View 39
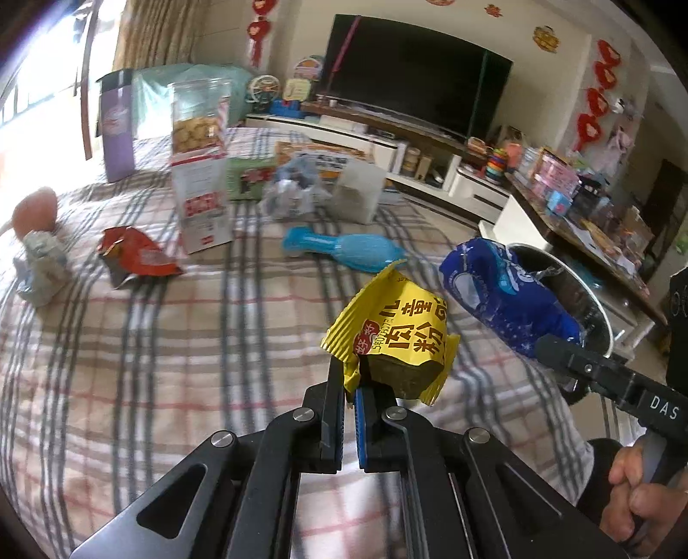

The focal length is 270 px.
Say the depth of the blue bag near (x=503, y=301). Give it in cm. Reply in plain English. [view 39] The blue bag near (x=503, y=301) lies at roughly 13.8 centimetres from the camera.
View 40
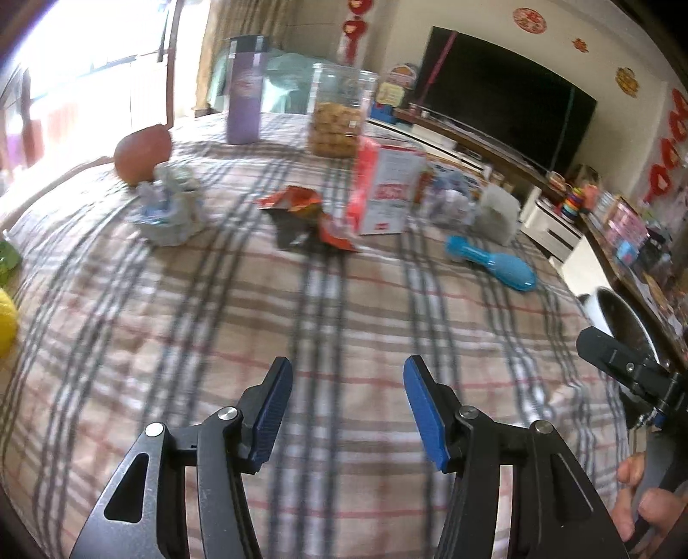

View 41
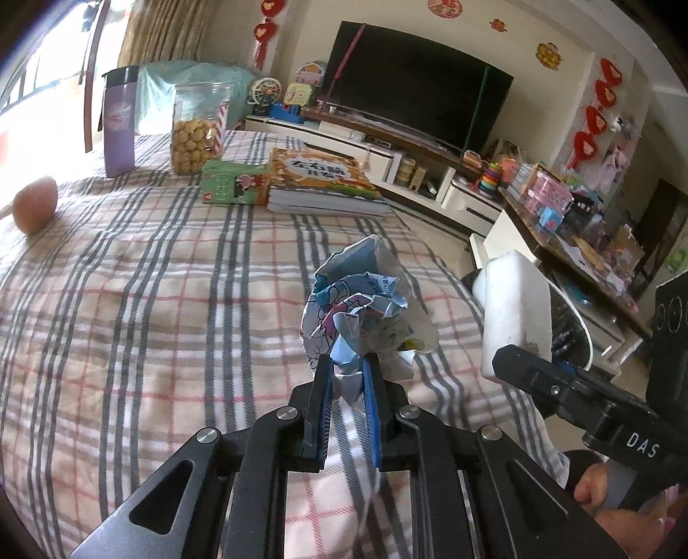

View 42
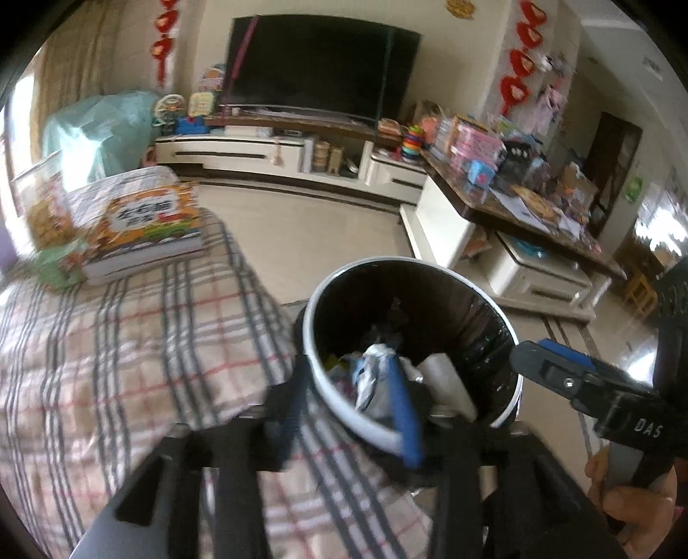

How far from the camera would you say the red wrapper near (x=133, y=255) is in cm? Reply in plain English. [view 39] Looking through the camera, the red wrapper near (x=133, y=255) is about 14.7 centimetres away.
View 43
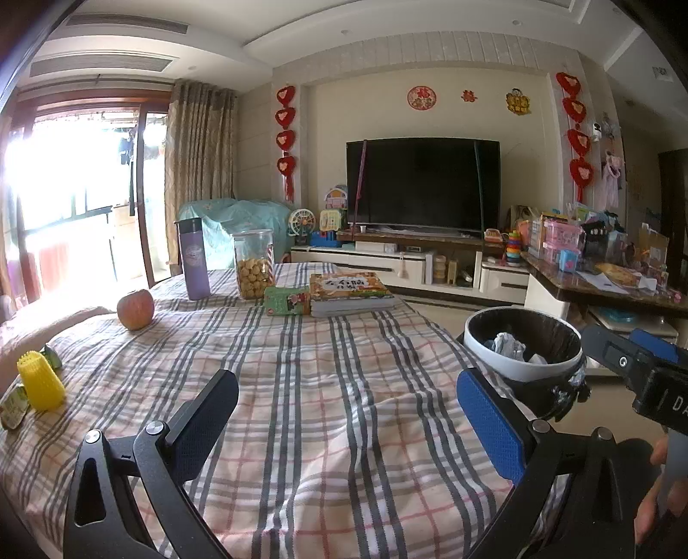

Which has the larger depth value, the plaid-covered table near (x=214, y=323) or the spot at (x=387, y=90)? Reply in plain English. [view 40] In terms of distance to the camera, between the plaid-covered table near (x=214, y=323) and the spot at (x=387, y=90) the larger belongs to the spot at (x=387, y=90).
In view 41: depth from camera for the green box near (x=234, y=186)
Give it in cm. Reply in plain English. The z-distance from the camera to the green box near (x=234, y=186) is 27.6 centimetres.
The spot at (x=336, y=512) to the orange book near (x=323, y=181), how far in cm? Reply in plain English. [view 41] From the spot at (x=336, y=512) to the orange book near (x=323, y=181) it is 35.8 centimetres.
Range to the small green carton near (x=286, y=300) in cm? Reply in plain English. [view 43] Relative to the camera, the small green carton near (x=286, y=300) sits at a depth of 47.8 centimetres.
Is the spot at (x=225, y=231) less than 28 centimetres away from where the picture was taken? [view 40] Yes.
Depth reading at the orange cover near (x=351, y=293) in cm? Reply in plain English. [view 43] Seen from the camera, the orange cover near (x=351, y=293) lies at a depth of 51.4 centimetres.
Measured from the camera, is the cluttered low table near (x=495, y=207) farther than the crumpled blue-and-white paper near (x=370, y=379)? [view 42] Yes.
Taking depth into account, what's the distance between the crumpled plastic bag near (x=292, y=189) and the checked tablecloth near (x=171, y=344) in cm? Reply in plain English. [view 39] The vector from the crumpled plastic bag near (x=292, y=189) to the checked tablecloth near (x=171, y=344) has a length of 16.2 centimetres.
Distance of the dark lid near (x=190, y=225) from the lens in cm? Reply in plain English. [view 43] The range from the camera to the dark lid near (x=190, y=225) is 52.6 centimetres.
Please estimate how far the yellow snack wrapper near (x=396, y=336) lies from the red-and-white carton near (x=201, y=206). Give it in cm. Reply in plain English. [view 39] In the real scene, the yellow snack wrapper near (x=396, y=336) and the red-and-white carton near (x=201, y=206) are separated by 18.1 centimetres, point to point.
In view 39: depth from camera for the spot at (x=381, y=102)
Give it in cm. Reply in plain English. The camera sees the spot at (x=381, y=102) at a depth of 140.0 centimetres.
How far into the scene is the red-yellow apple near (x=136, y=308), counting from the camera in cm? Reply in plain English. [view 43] The red-yellow apple near (x=136, y=308) appears at a camera distance of 40.6 centimetres.
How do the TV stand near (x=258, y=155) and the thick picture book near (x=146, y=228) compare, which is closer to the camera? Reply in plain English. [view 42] Of the TV stand near (x=258, y=155) and the thick picture book near (x=146, y=228), the one in front from the camera's view is the thick picture book.
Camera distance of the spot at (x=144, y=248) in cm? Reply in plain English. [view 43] The z-distance from the camera to the spot at (x=144, y=248) is 195.6 centimetres.
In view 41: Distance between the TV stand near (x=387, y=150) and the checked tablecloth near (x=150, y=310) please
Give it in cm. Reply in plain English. A straight line from the TV stand near (x=387, y=150) to the checked tablecloth near (x=150, y=310) would be 168.7 centimetres long.
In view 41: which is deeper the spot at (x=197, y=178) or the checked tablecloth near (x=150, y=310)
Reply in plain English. Of the spot at (x=197, y=178) and the checked tablecloth near (x=150, y=310), the one farther from the camera is the spot at (x=197, y=178).
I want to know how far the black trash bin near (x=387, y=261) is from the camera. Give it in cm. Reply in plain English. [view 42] The estimated depth of the black trash bin near (x=387, y=261) from the camera is 27.6 centimetres.
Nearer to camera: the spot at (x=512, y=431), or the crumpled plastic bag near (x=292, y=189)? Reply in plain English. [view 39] Between the spot at (x=512, y=431) and the crumpled plastic bag near (x=292, y=189), the one that comes first in depth is the spot at (x=512, y=431).
